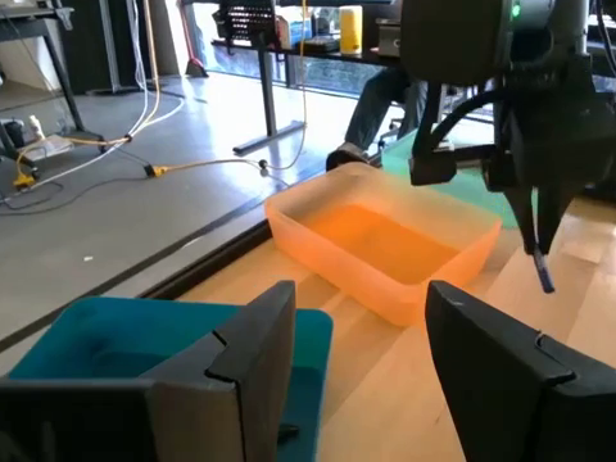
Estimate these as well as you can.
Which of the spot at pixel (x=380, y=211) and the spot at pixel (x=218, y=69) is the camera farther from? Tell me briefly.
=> The spot at pixel (x=218, y=69) is further.
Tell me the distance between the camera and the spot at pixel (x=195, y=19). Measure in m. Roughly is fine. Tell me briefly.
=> It's 4.8 meters away.
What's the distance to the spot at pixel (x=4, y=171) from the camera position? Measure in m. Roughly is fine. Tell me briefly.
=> Approximately 3.1 meters.
